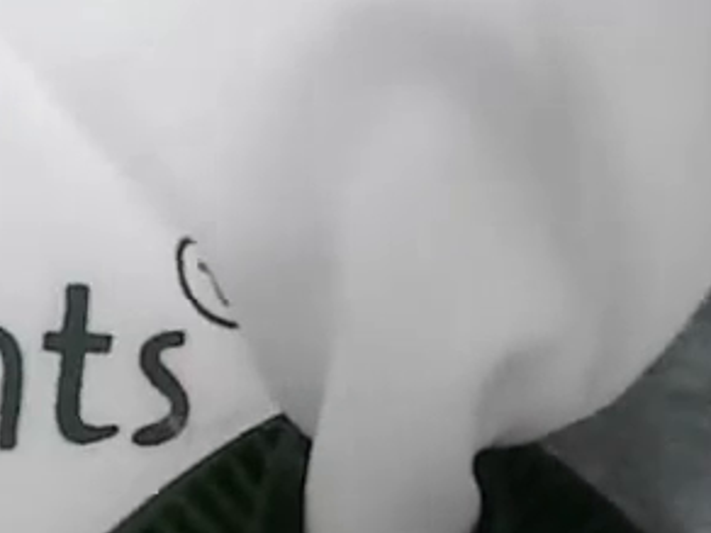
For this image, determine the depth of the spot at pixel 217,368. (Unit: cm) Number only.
14.5
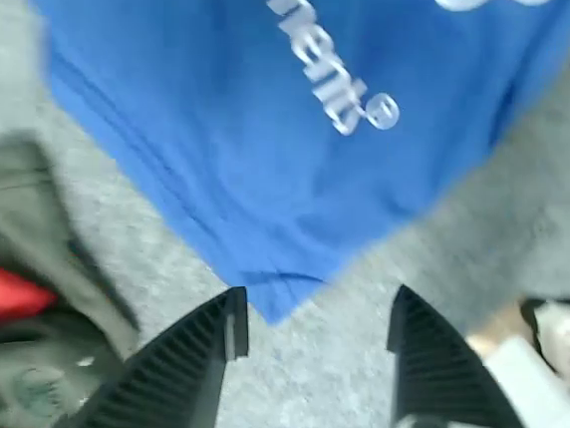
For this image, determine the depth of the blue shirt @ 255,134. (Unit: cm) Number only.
19.9
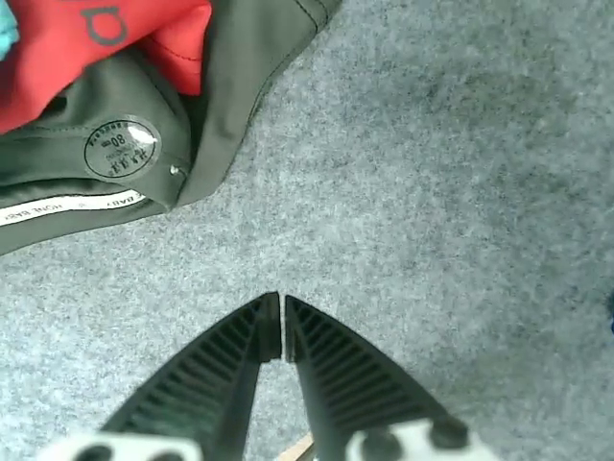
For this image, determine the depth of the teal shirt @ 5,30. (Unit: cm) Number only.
12.4
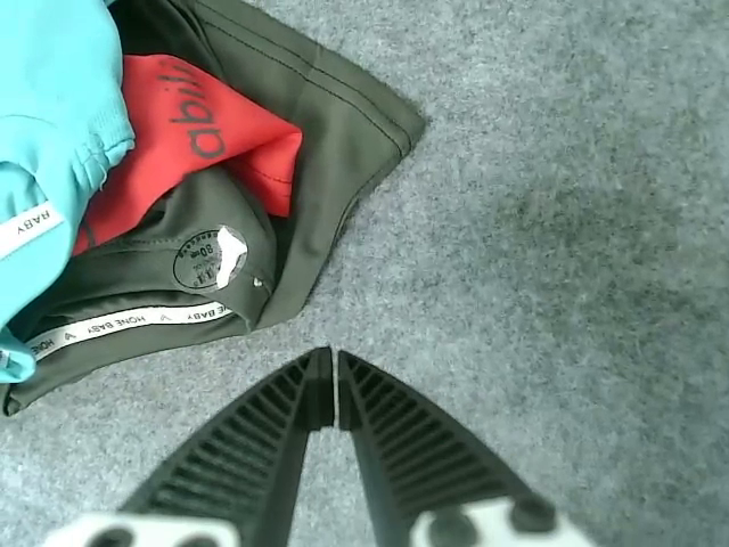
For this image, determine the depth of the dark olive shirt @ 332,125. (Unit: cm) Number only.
23.5
